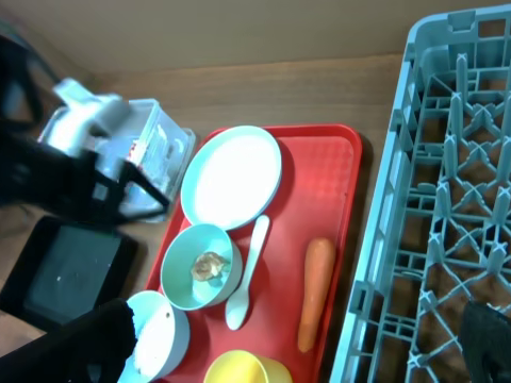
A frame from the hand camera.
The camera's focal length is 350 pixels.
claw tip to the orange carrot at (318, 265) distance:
31.7 cm
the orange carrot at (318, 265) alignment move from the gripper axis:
right: 2.5 cm, down: 17.8 cm
